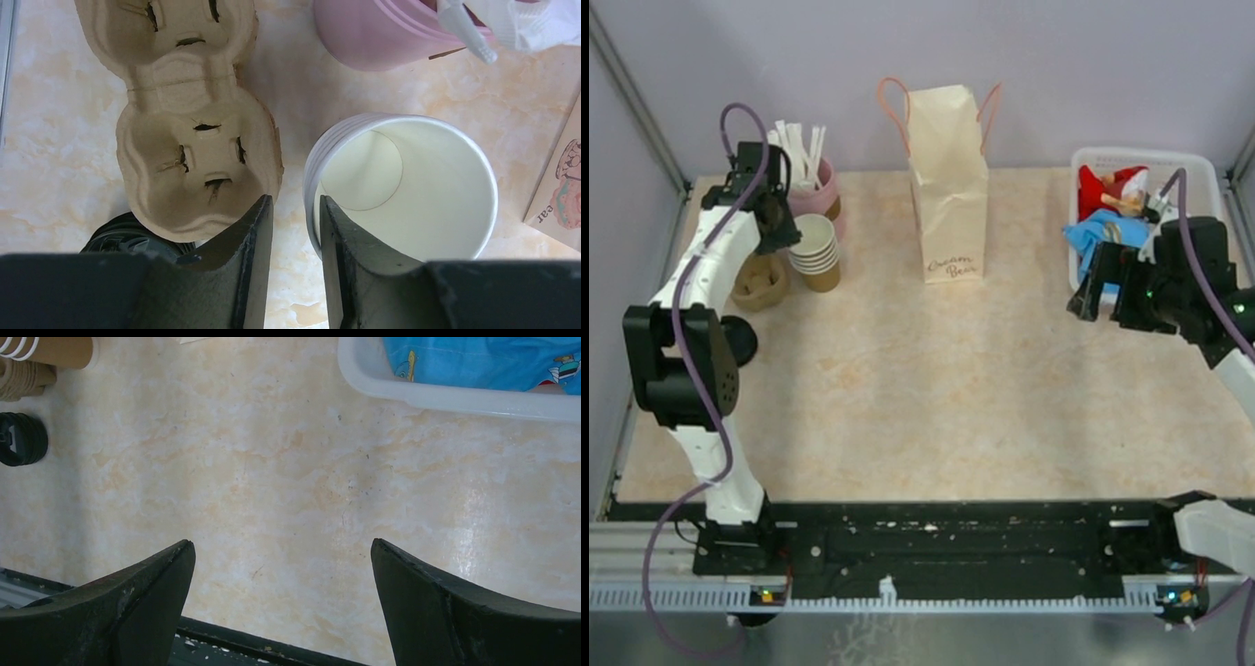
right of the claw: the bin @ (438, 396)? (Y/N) Y.
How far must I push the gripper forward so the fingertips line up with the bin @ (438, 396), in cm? 12.1cm.
